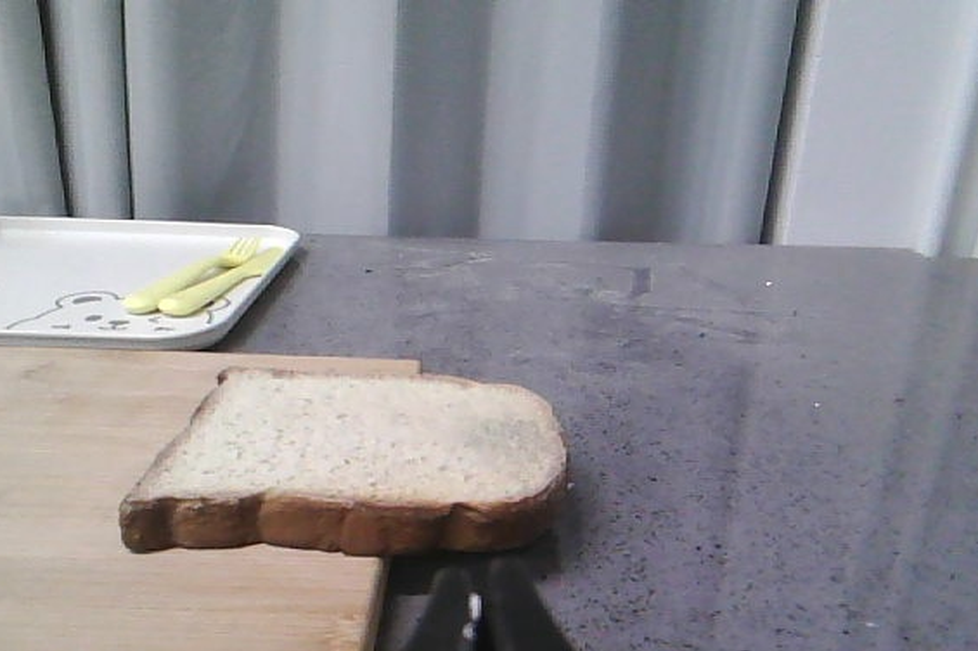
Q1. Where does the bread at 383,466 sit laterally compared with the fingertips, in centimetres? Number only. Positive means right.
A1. -3.4

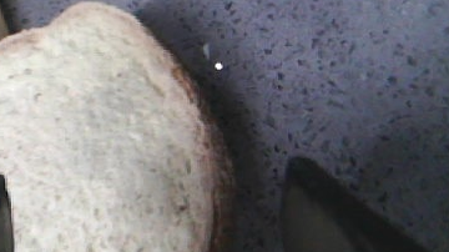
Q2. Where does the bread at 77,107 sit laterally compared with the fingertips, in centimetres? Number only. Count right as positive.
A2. -2.2

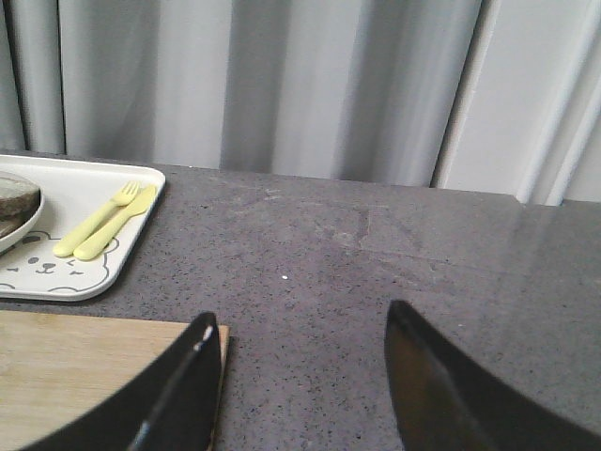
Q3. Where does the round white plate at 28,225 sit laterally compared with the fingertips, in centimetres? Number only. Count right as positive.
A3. -27.0

